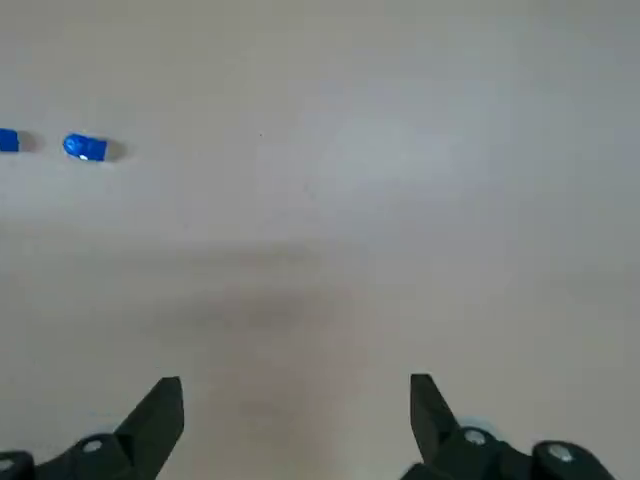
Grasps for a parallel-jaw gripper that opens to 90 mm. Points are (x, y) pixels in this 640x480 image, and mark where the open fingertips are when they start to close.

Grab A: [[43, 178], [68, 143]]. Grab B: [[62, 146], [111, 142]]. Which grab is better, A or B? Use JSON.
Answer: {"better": "B", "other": "finger_hits_object"}

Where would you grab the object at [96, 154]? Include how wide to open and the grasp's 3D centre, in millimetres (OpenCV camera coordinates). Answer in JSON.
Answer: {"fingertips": [[86, 166], [90, 129]], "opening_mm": 53, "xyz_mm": [-338, -136, 558]}

